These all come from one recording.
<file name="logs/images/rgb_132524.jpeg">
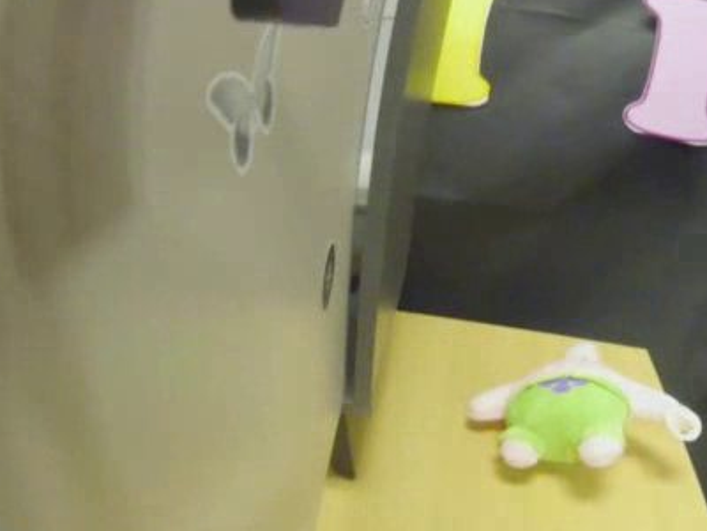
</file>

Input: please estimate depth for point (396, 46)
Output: It's about 34.0 cm away.
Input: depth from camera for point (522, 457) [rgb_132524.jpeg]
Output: 53.3 cm.
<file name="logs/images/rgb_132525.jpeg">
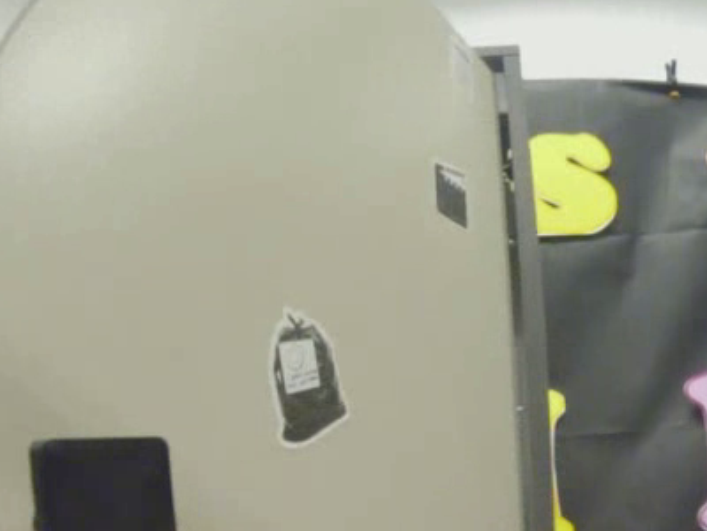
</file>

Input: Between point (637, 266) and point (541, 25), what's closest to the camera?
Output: Point (637, 266), it seems.
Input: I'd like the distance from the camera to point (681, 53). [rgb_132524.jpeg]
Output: Close to 70.2 cm.
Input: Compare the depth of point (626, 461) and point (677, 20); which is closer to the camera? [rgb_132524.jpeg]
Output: Point (626, 461), it seems.
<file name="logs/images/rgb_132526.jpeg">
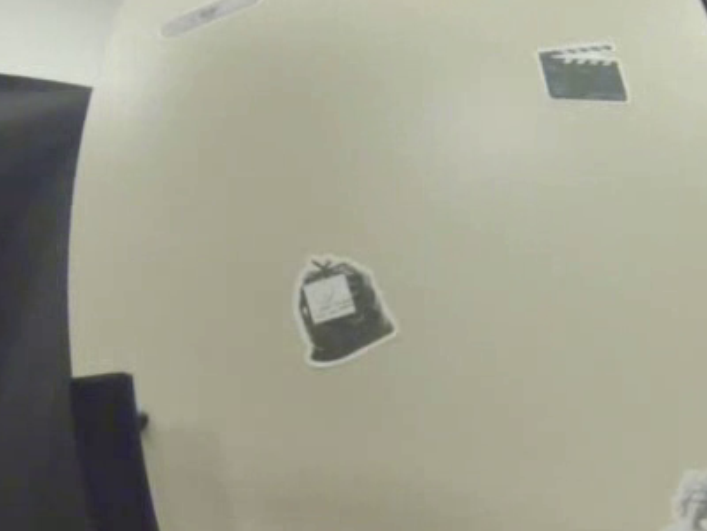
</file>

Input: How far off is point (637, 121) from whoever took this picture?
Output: Approximately 26.8 cm.
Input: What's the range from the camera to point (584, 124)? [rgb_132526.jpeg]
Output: Point (584, 124) sits about 27.9 cm away.
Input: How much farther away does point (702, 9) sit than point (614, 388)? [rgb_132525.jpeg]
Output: Roughly 29.1 cm farther from the camera.
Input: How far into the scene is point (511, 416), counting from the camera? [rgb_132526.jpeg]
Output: 26.1 cm or so.
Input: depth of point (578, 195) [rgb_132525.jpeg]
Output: Somewhere near 99.6 cm.
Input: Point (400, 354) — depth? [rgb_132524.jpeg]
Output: About 76.6 cm from the camera.
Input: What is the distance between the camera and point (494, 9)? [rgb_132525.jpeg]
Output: 131.1 cm, roughly.
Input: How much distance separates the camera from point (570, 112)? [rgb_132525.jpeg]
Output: It's about 108.9 cm away.
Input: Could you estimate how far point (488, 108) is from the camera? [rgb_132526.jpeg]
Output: Point (488, 108) sits about 30.2 cm away.
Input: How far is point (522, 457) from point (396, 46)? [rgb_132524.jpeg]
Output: Roughly 45.7 cm in a straight line.
